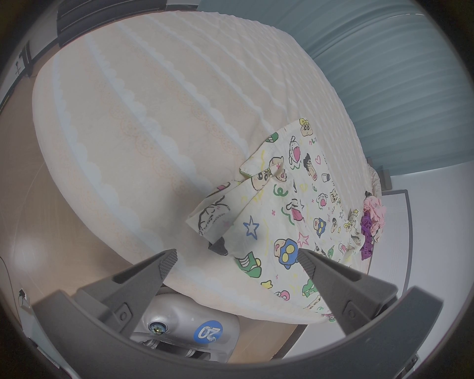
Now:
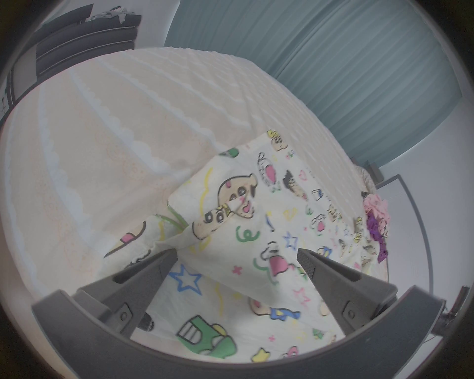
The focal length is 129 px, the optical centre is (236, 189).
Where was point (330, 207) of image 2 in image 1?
[333, 191]
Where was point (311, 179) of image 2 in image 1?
[324, 164]
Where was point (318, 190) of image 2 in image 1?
[327, 175]
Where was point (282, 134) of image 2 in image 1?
[310, 122]
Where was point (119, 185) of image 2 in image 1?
[205, 139]
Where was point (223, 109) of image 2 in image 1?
[269, 92]
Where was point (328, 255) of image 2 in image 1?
[322, 224]
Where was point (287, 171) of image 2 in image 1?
[307, 154]
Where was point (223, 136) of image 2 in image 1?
[269, 117]
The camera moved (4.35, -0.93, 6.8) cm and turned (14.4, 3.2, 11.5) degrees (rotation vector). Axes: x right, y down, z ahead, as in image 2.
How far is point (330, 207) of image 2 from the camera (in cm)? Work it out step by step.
Match in image 1: (333, 191)
Lens distortion: too large to triangulate
Estimated depth ≈ 25.0 cm
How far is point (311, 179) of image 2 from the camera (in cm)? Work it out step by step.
Match in image 1: (324, 164)
Lens distortion: too large to triangulate
Estimated depth ≈ 24.2 cm
